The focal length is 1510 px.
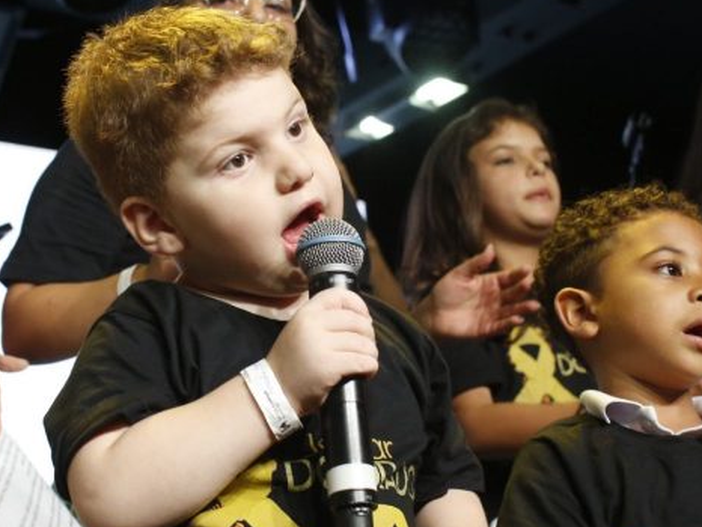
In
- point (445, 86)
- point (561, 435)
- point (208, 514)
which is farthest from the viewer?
point (445, 86)

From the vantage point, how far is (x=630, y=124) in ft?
11.9

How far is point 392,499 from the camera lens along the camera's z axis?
1.54 meters

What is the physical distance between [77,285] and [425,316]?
60cm

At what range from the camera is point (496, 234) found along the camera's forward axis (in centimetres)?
306

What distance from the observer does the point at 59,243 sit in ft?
7.63

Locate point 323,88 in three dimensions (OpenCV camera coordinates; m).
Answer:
(-0.05, -0.29, 2.52)

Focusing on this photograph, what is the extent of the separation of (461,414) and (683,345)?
540 mm

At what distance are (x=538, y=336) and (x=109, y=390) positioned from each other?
54.4 inches

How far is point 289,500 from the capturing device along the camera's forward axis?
59.0 inches

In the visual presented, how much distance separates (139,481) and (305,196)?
339mm

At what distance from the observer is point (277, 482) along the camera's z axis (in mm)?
1504

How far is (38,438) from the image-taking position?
348cm

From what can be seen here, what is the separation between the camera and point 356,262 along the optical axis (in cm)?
142

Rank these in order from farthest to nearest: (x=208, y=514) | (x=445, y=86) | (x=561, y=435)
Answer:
(x=445, y=86) → (x=561, y=435) → (x=208, y=514)

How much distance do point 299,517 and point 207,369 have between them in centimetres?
18

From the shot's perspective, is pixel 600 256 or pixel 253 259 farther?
pixel 600 256

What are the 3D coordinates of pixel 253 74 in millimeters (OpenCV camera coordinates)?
(-104, -203, 1613)

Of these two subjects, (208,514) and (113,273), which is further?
(113,273)

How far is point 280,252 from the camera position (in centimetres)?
156

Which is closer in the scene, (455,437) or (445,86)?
(455,437)

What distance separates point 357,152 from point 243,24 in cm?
458

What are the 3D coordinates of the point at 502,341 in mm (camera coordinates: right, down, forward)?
(268, 137, 2706)
